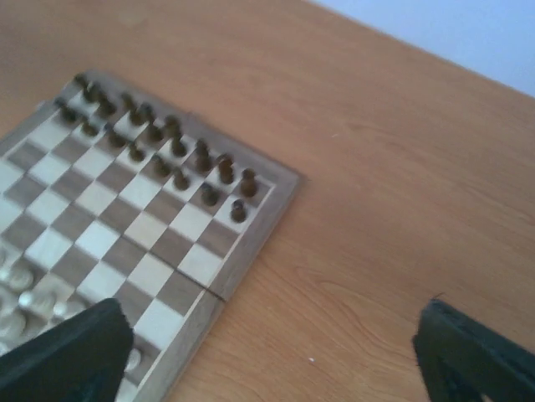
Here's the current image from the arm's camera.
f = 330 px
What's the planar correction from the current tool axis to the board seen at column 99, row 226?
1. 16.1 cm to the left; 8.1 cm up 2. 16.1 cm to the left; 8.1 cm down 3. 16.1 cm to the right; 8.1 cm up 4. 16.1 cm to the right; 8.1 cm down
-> 2
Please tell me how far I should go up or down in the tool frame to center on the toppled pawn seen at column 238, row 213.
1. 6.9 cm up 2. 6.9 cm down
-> 2
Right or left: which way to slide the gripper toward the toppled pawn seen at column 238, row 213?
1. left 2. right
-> 1
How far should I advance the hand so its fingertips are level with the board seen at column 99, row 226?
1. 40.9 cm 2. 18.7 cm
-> 2
